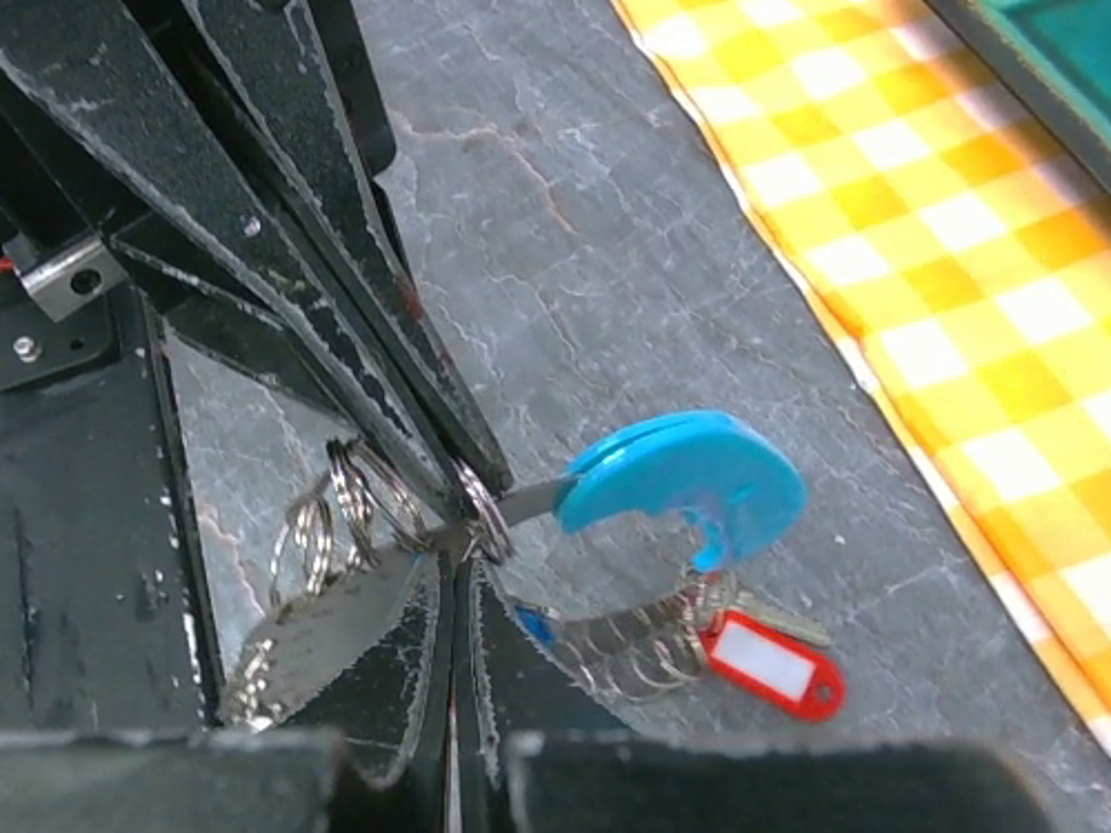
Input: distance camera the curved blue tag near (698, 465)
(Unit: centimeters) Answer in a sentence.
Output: The camera is separated from the curved blue tag near (698, 465) by 16.1cm.
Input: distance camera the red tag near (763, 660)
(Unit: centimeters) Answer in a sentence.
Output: The camera is separated from the red tag near (763, 660) by 27.4cm.
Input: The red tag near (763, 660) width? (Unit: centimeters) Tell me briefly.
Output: In reality, the red tag near (763, 660) is 2.1cm wide.
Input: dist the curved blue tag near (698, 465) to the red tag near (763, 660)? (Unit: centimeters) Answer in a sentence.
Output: The straight-line distance between the curved blue tag near (698, 465) and the red tag near (763, 660) is 13.8cm.
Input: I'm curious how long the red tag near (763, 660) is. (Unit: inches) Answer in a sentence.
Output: From one end to the other, the red tag near (763, 660) is roughly 1.8in.
